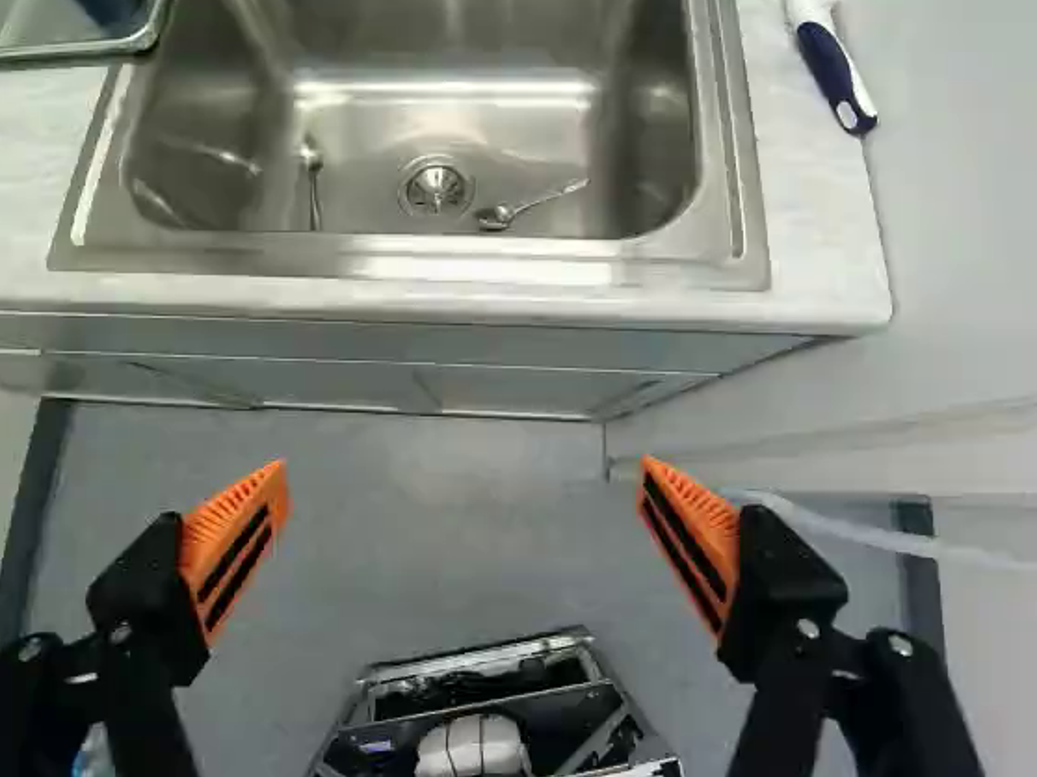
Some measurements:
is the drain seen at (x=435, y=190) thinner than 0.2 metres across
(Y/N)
Y
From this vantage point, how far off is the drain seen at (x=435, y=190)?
65.2 centimetres
